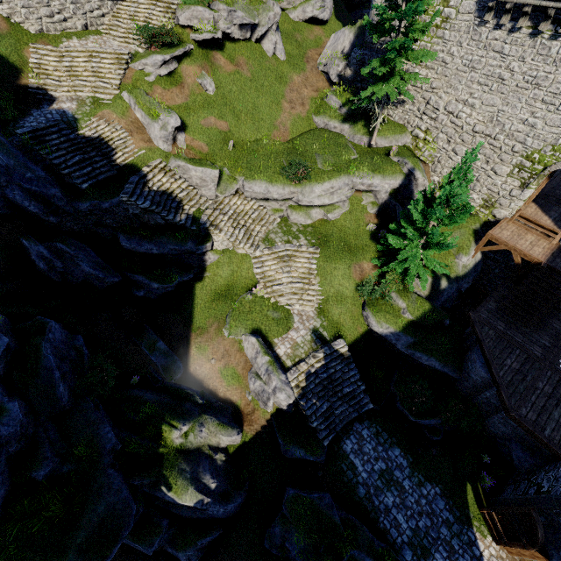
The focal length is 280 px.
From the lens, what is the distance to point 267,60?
2125 centimetres

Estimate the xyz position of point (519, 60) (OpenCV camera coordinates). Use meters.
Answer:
(12.54, -11.57, 14.73)

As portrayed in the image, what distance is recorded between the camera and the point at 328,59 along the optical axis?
73.8 ft

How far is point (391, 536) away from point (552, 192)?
80.3 feet

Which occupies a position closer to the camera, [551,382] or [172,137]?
[551,382]

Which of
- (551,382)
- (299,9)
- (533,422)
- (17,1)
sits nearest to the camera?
(533,422)

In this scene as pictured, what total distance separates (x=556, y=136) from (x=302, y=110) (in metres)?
15.6

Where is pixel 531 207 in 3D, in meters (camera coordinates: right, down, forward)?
(16.30, -4.75, 18.20)

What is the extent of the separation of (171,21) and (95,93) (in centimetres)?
685

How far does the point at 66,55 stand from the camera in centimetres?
1709

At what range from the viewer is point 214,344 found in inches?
641

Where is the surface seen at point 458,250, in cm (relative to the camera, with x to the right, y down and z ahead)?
(1168, -199, 1845)

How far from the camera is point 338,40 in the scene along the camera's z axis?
21.8 metres

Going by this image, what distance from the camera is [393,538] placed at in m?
12.7

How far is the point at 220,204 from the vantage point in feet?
58.9

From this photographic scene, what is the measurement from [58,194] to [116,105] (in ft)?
21.4

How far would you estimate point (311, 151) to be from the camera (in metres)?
19.5

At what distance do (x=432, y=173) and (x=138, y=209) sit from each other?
19.6 m

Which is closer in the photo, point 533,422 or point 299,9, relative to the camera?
point 533,422

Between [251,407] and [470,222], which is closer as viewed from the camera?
[251,407]

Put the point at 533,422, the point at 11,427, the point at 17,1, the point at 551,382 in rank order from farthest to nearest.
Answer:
the point at 17,1
the point at 551,382
the point at 533,422
the point at 11,427

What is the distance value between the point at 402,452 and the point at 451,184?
44.6 ft

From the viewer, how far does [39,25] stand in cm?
1703
